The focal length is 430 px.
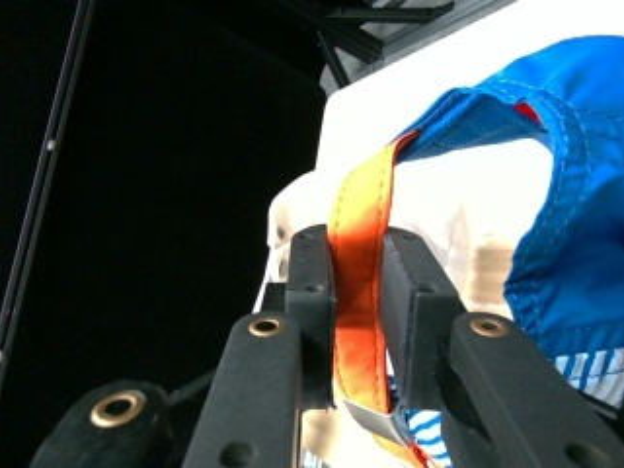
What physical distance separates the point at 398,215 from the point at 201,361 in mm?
933

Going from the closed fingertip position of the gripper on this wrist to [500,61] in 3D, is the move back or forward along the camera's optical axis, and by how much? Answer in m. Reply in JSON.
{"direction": "forward", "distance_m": 0.368}

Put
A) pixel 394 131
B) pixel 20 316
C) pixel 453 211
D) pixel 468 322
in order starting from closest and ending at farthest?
1. pixel 468 322
2. pixel 453 211
3. pixel 394 131
4. pixel 20 316

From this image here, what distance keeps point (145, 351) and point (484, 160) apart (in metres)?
1.062

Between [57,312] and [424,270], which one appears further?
[57,312]

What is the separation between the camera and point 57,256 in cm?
108.0

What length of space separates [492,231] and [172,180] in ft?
3.283

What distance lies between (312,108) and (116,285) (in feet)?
2.873

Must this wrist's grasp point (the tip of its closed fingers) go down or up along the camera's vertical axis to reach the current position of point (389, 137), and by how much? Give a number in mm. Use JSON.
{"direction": "up", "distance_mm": 147}

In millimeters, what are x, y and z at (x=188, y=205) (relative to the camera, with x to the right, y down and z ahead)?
(-366, -84, 1262)

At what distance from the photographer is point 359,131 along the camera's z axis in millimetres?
679

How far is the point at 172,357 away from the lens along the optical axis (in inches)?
48.56

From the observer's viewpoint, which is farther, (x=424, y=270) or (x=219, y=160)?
(x=219, y=160)

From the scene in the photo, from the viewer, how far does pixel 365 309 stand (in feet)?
0.376

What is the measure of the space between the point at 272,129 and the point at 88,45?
0.566 meters

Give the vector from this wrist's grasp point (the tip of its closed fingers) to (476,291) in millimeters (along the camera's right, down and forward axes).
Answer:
(166, 55, 338)

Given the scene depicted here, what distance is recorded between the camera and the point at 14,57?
1033 millimetres

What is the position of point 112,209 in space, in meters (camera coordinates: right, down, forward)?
(-0.539, -0.066, 1.149)

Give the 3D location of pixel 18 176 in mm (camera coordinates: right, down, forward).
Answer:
(-716, -141, 1037)

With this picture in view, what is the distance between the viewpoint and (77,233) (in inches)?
43.48

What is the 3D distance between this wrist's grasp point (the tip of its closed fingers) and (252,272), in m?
1.280

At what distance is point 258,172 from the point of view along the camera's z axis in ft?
4.551

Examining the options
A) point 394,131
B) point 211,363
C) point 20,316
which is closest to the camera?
point 394,131

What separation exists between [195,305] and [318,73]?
38.27 inches

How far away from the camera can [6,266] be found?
1025mm

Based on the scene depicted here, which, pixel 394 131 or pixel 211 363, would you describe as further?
pixel 211 363

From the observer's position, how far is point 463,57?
52.8 centimetres
